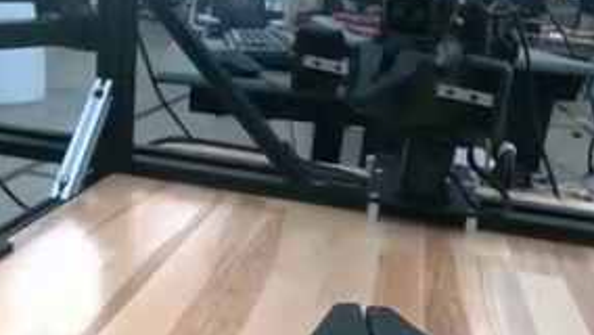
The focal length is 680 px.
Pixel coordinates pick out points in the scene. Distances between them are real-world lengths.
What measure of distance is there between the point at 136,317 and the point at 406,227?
0.34 m

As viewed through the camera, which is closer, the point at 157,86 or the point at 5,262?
the point at 5,262

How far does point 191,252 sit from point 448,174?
0.31m

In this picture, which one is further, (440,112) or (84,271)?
(440,112)

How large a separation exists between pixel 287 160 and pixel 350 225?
0.352 ft

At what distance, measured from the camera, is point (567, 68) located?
3.861ft

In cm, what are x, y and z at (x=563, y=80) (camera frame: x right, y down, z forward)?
(45.8, -14.8, 118.0)

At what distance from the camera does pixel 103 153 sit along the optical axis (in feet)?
2.55

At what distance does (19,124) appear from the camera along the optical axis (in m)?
0.85

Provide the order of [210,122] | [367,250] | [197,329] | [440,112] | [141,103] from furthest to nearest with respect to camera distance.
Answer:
[210,122] > [141,103] > [367,250] > [440,112] > [197,329]

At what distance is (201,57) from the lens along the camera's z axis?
0.74m

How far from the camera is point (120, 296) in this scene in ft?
1.65

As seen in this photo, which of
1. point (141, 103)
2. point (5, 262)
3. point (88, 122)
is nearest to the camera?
point (5, 262)

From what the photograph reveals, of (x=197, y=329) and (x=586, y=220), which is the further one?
(x=586, y=220)

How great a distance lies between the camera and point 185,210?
2.272 feet

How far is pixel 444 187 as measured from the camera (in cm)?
75.3

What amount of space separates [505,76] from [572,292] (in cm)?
20.5

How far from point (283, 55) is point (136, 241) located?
680 mm

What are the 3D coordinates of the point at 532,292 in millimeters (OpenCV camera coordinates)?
(207, 110, 590)

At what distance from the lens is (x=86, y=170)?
0.76 metres

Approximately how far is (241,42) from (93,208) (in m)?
0.73

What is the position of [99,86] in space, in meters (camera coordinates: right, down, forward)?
(-0.216, -0.087, 0.754)

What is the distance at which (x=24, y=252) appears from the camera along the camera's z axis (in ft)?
1.83
